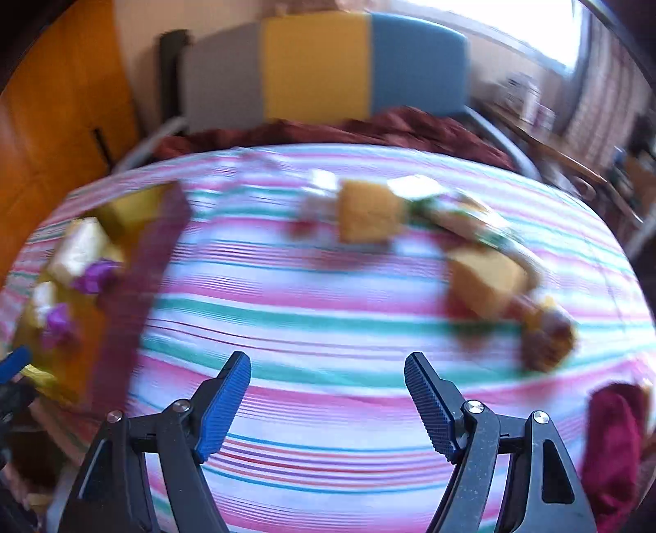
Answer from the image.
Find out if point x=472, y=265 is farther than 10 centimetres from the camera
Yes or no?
Yes.

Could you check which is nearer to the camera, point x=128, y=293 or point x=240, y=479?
point x=240, y=479

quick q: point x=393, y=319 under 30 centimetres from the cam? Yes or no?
Yes.

